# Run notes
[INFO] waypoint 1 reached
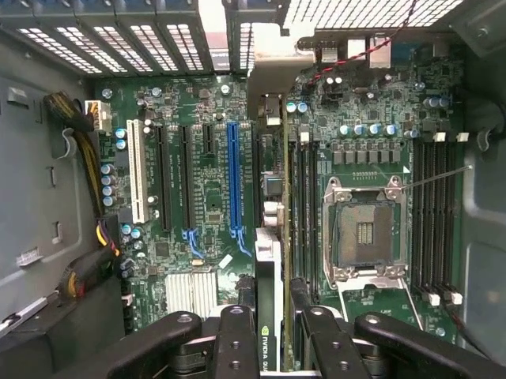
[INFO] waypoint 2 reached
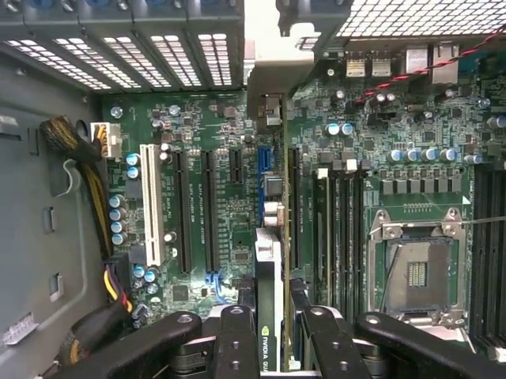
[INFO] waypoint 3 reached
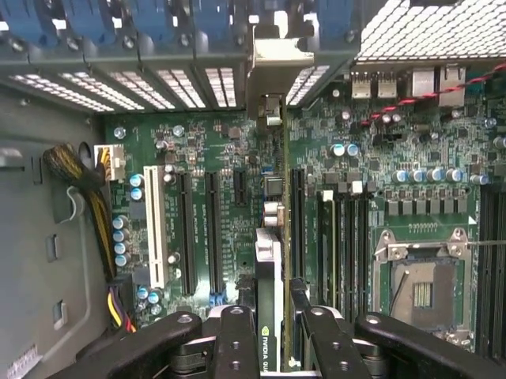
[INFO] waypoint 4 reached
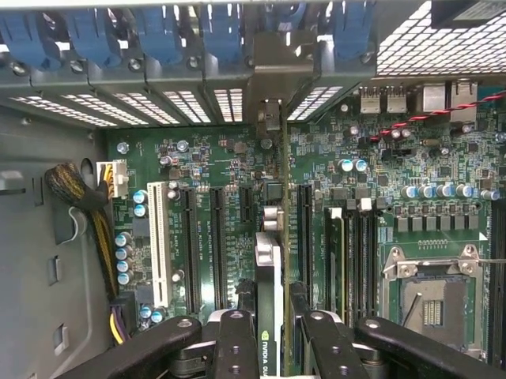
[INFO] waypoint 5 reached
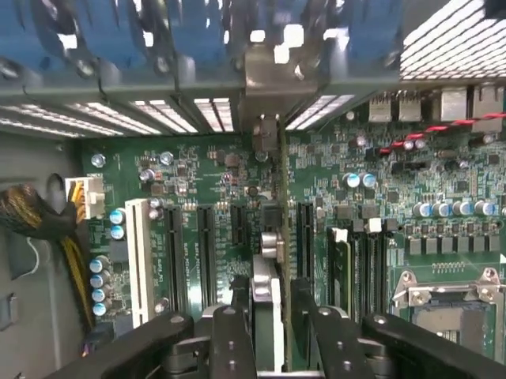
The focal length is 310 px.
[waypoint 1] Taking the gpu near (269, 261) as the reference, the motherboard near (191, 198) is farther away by thirteen centimetres.
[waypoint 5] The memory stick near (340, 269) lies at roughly eighteen centimetres from the camera.
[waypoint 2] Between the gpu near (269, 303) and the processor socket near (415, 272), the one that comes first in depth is the gpu.
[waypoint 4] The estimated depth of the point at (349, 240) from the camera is twenty-two centimetres.
